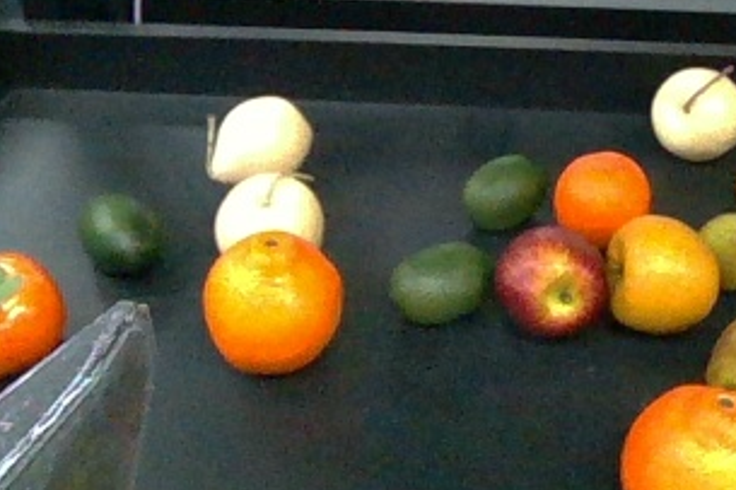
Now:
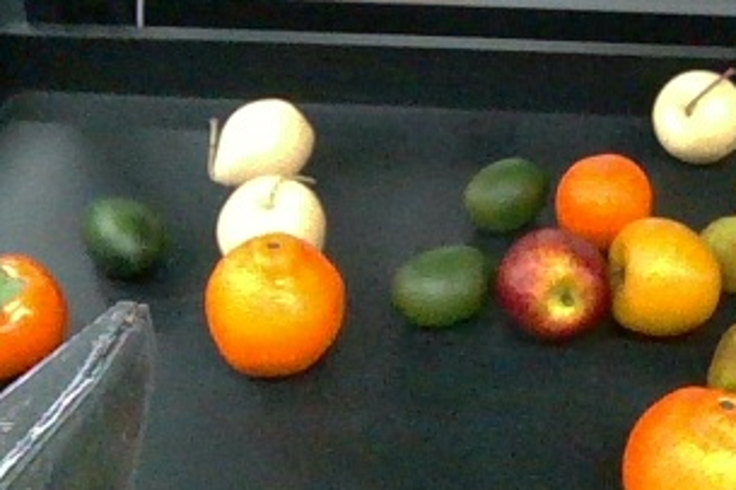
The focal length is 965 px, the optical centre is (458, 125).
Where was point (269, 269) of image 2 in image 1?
[267, 266]
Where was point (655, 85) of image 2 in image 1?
[653, 82]
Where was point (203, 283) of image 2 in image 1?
[201, 281]
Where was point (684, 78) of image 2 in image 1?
[682, 75]
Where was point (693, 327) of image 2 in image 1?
[692, 324]
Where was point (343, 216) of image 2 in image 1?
[341, 213]
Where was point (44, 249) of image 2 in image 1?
[42, 247]
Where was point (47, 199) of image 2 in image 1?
[44, 196]
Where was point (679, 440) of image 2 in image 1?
[678, 438]
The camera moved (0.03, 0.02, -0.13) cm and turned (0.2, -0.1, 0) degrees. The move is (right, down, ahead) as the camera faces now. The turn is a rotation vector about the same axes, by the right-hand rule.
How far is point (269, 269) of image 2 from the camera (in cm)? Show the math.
Same point in image 1: (267, 266)
Lens distortion: small
Corrected for the turn = (267, 266) rotated by (-0.2, 0.1, 0) degrees = (269, 269)
Shift in x = 269 − 269 = 0 px, too small to triangulate
Depth by eye ≈ 64.0 cm
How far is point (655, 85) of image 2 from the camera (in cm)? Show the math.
Same point in image 1: (653, 82)
Lens distortion: small
Corrected for the turn = (653, 82) rotated by (-0.2, 0.1, 0) degrees = (655, 85)
Shift in x = 655 − 655 = 0 px, too small to triangulate
Depth by eye ≈ 93.9 cm
